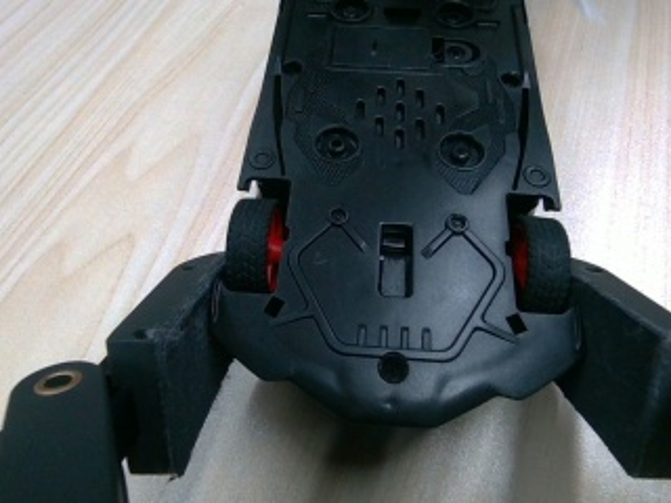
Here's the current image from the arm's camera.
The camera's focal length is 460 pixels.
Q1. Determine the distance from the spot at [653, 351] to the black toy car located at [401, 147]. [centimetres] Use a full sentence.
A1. The distance from the spot at [653, 351] to the black toy car located at [401, 147] is 5.4 cm.

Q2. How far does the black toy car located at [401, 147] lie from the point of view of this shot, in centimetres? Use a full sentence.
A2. From the look of it, the black toy car located at [401, 147] is 8.9 cm from the camera.

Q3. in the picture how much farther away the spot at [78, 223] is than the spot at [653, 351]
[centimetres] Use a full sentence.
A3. In this image, the spot at [78, 223] is behind the spot at [653, 351] by roughly 8.5 cm.

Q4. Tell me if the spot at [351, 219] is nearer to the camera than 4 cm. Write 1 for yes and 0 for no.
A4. 0

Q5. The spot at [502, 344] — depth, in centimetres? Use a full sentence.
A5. The z-distance from the camera to the spot at [502, 344] is 7.3 cm.

